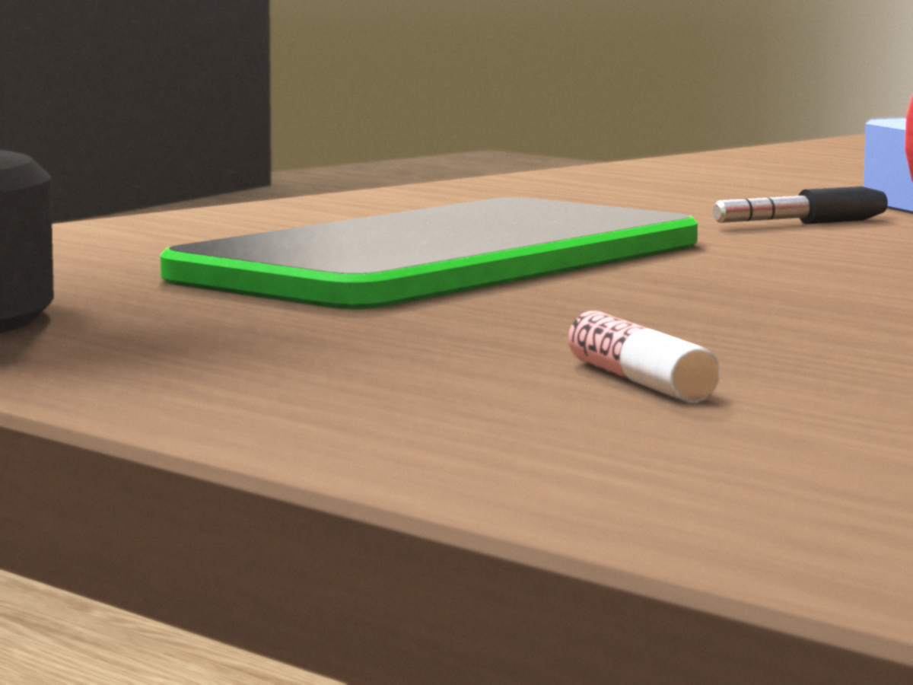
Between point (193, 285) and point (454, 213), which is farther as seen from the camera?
point (454, 213)

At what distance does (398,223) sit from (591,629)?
1.004 feet

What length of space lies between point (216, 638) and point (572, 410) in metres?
0.082

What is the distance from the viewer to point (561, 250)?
0.611 m

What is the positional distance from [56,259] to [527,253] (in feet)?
0.407

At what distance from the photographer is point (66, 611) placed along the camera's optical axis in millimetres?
2448

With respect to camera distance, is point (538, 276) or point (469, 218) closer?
point (538, 276)

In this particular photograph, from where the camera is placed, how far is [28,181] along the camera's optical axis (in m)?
0.528

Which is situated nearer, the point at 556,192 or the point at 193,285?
the point at 193,285

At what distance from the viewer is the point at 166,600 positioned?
41.7 centimetres

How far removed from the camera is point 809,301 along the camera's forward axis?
1.886 feet

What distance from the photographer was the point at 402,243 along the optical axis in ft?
1.992

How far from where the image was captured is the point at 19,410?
17.69 inches

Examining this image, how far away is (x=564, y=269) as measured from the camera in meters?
0.615

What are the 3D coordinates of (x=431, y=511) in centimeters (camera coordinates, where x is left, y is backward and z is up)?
(0.4, -37.7, -2.6)

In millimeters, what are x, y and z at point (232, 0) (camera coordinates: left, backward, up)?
(526, -5782, 803)

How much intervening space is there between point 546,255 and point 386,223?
55 millimetres
